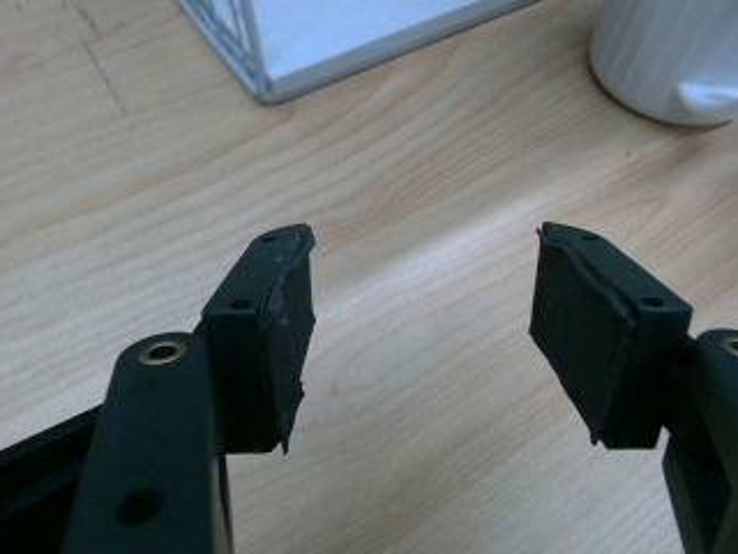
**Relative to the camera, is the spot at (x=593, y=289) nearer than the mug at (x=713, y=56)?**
yes

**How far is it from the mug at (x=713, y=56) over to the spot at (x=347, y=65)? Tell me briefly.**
15.1 cm

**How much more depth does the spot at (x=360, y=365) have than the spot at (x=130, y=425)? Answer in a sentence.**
The gap is 10.4 cm.

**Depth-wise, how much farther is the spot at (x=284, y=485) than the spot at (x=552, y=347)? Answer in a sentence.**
The spot at (x=284, y=485) sits 4.4 cm further back.

